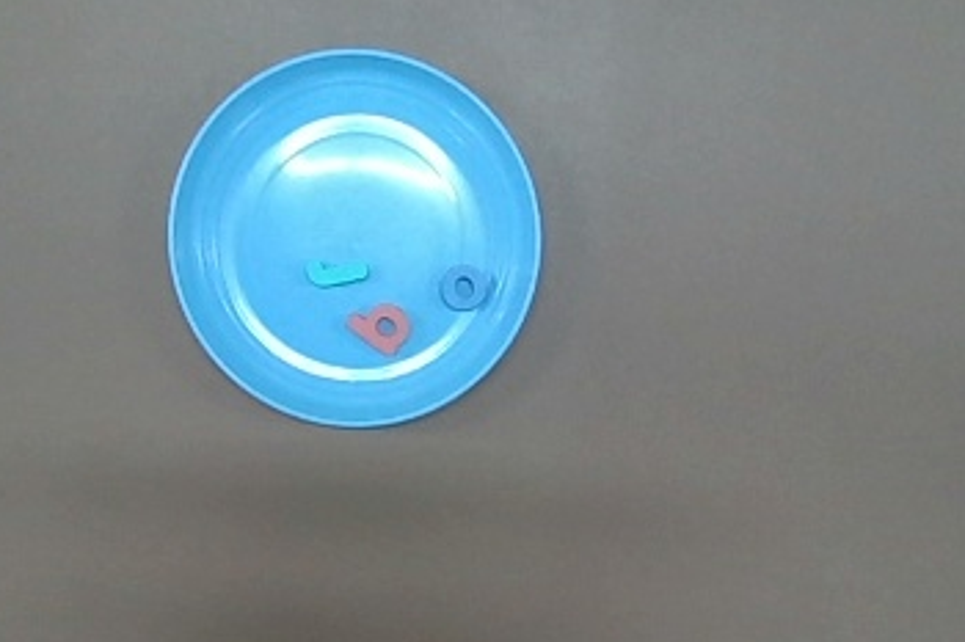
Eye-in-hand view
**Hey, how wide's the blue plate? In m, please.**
0.195

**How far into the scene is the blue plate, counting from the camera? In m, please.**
0.583

